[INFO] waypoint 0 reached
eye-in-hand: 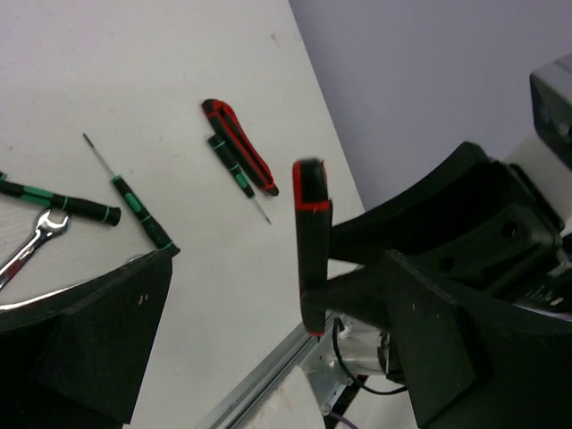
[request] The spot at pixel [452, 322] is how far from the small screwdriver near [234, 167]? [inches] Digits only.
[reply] 15.7
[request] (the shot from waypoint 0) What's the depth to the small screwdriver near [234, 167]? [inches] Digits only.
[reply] 18.0
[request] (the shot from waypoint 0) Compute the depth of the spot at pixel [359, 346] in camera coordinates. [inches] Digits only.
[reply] 20.0
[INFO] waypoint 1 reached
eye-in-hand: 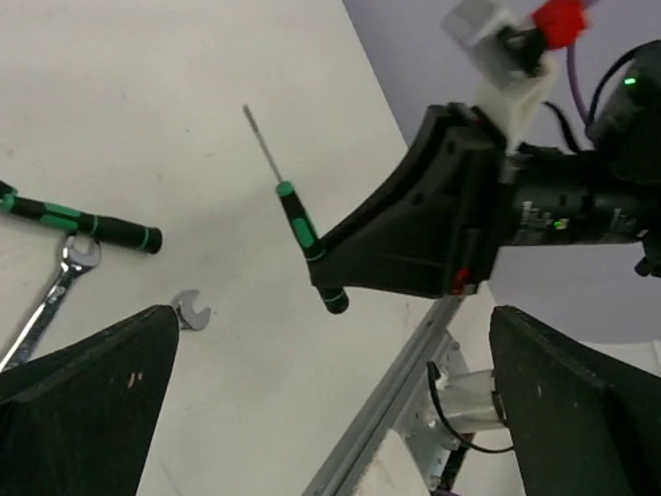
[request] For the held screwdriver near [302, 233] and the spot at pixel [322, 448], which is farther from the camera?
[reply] spot at pixel [322, 448]
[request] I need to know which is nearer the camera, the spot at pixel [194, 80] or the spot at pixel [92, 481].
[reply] spot at pixel [92, 481]
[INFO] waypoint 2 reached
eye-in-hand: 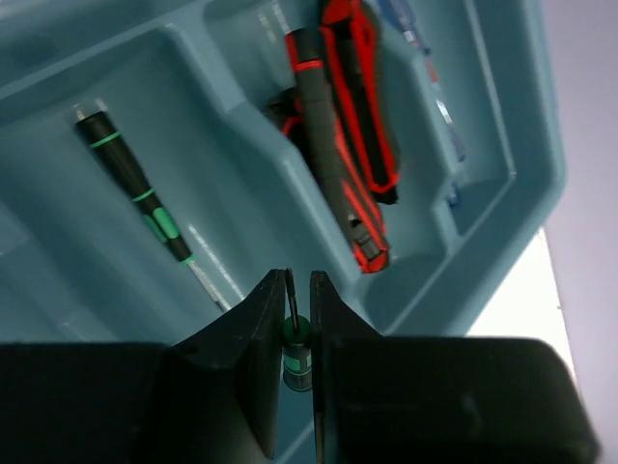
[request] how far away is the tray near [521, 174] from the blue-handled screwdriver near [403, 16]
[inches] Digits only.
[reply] 7.4
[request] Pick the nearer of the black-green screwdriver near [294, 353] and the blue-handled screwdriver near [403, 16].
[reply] black-green screwdriver
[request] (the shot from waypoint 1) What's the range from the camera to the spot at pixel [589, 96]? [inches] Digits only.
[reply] 27.0
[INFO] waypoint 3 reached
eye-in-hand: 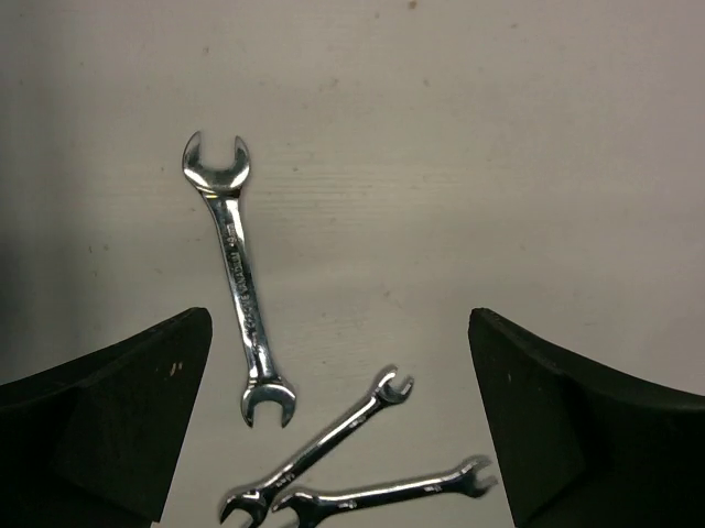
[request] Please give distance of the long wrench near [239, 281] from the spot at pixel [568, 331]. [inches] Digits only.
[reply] 9.3
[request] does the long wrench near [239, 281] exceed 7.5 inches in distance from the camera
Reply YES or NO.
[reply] YES
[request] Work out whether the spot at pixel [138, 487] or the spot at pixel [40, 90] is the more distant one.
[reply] spot at pixel [40, 90]
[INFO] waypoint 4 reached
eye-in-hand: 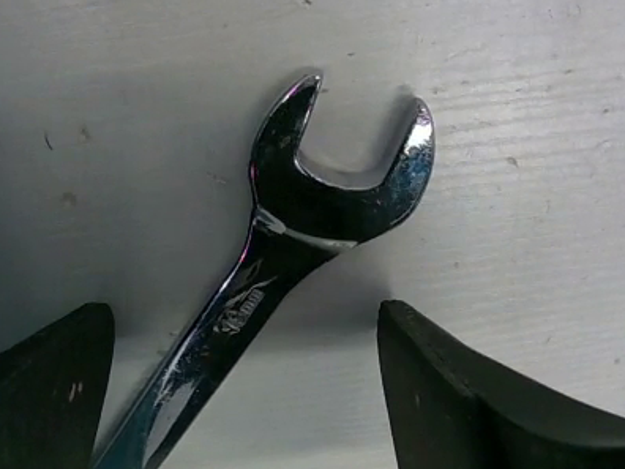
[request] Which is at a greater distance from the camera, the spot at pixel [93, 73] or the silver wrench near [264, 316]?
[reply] silver wrench near [264, 316]
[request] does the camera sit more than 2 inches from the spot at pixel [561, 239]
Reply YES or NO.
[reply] YES
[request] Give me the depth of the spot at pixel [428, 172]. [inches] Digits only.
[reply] 5.2
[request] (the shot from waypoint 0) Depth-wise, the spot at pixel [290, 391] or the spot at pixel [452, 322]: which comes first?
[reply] spot at pixel [452, 322]
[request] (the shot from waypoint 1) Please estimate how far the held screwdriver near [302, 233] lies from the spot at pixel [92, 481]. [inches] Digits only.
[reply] 7.5
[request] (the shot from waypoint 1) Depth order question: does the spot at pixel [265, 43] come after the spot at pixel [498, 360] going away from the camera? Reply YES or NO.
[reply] YES
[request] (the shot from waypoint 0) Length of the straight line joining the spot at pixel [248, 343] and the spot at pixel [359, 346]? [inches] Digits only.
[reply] 7.0
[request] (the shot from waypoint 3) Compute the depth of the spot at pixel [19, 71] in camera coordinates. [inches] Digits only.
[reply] 8.9
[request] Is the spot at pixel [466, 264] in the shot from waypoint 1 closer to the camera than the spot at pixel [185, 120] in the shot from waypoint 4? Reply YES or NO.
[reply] NO
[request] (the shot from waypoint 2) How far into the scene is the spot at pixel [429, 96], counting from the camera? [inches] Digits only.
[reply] 10.0
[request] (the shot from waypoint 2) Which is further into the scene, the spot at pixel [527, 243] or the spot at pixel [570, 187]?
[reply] spot at pixel [570, 187]
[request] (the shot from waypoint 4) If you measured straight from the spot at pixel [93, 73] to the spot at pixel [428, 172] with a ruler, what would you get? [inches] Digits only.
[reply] 2.8
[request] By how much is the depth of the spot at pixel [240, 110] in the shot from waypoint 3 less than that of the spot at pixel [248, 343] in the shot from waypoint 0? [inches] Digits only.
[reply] 6.9
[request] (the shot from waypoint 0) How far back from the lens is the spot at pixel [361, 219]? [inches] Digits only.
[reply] 8.5
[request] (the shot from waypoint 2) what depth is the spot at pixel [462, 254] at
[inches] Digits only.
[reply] 12.9
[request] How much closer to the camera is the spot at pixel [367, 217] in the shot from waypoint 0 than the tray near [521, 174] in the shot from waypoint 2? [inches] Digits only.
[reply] 6.0
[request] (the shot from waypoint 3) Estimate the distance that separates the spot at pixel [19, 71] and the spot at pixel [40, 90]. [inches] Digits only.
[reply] 0.5
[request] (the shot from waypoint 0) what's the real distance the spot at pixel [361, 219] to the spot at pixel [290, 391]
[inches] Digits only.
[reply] 12.8
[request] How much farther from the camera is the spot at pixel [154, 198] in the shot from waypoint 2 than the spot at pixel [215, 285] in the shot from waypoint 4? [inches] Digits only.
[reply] 2.9
